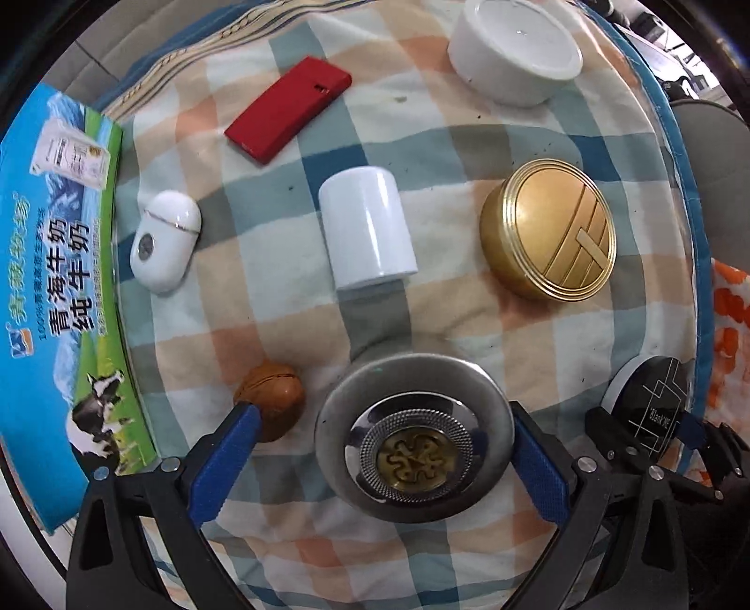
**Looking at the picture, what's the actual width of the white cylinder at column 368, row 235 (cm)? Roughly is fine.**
3 centimetres

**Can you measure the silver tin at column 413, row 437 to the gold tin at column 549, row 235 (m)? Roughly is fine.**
0.09 metres

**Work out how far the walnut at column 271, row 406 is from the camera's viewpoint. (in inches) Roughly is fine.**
4 inches

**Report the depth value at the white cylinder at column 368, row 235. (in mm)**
98 millimetres

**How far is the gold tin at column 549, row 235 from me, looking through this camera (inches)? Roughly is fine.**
4 inches

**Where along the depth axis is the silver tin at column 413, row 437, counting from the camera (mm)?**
87 millimetres

